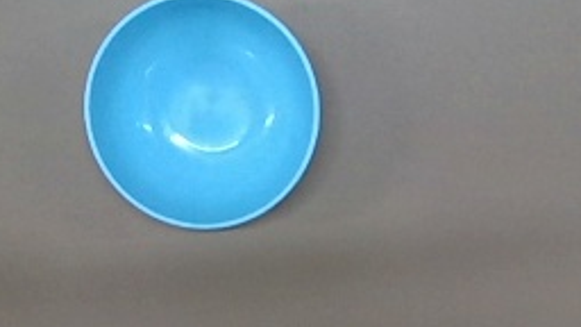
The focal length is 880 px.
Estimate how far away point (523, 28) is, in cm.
53.6
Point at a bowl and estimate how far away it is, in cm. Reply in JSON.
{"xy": [200, 101], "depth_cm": 53.5}
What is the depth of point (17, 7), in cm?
53.9
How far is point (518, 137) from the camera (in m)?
0.551
